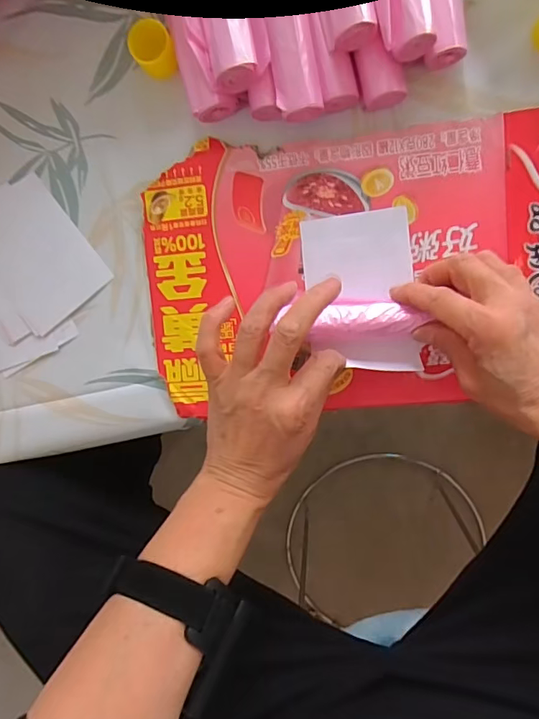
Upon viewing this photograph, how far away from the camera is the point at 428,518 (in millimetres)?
843

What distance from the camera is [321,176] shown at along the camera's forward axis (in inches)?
14.02

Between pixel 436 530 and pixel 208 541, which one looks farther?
pixel 436 530

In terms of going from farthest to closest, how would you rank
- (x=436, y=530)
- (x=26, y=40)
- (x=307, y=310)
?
(x=436, y=530) → (x=26, y=40) → (x=307, y=310)

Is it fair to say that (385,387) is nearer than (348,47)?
No

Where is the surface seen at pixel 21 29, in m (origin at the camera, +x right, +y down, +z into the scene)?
(-0.193, -0.257, 0.372)

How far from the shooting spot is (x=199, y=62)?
335mm

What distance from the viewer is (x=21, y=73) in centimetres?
37.8

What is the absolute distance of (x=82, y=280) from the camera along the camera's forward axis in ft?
1.275

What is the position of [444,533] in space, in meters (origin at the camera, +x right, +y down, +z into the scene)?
(0.306, 0.303, 0.836)

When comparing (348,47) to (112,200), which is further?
(112,200)

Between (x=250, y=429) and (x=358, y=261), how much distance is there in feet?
0.505

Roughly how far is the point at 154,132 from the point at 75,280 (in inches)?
5.22

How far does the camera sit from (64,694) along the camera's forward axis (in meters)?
0.231

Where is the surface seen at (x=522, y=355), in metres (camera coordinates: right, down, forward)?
(0.142, -0.002, 0.268)

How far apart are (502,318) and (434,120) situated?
0.166 meters

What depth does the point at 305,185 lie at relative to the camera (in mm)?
358

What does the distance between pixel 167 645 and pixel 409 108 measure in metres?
0.380

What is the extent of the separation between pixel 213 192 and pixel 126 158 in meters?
0.077

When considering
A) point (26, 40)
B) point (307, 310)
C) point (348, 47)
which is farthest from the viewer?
point (26, 40)

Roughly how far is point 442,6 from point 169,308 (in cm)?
28.3

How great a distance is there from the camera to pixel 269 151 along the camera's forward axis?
0.359m

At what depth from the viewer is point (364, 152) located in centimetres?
34.9
